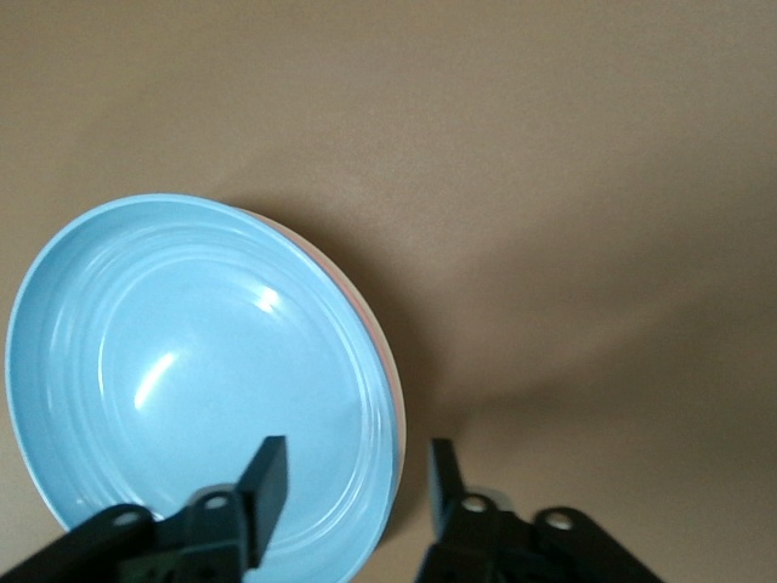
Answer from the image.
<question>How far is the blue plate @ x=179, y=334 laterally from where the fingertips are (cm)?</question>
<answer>Should be 9.6 centimeters to the left.</answer>
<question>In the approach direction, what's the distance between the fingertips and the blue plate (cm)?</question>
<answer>The blue plate is 7.9 centimeters ahead.</answer>
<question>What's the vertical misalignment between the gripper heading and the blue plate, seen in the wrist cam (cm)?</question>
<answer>A correction of 3.0 centimeters up.</answer>
